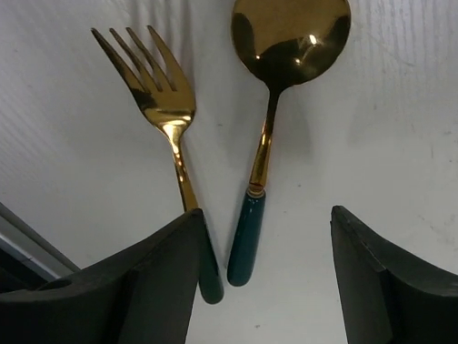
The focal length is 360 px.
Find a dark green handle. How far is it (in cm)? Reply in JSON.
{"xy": [244, 247], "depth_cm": 20.2}
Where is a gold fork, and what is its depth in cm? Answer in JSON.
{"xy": [165, 101], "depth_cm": 14.5}
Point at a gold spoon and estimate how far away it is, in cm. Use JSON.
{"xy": [291, 15], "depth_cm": 11.5}
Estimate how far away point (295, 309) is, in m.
0.272
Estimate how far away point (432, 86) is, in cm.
14.4
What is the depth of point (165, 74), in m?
0.137
